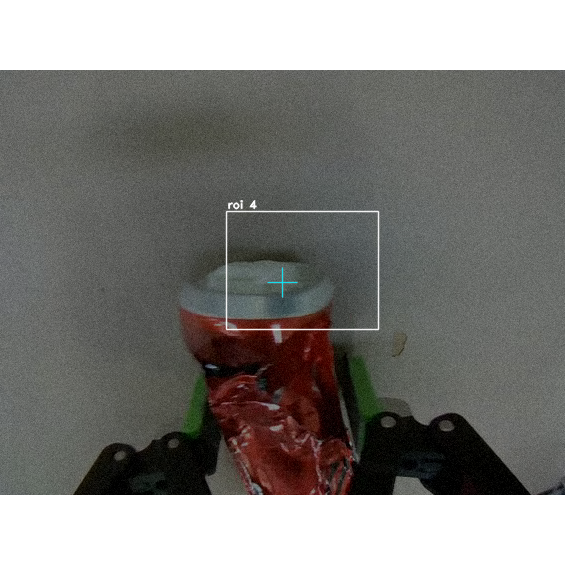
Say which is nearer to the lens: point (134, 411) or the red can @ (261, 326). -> The red can @ (261, 326)
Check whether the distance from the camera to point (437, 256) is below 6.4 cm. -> No
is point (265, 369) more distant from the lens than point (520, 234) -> No
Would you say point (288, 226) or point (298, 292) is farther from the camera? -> Point (288, 226)
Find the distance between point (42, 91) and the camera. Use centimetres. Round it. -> Approx. 12 cm
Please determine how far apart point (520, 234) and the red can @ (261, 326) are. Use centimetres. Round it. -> Approx. 14 cm
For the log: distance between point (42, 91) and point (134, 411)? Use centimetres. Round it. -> Approx. 15 cm
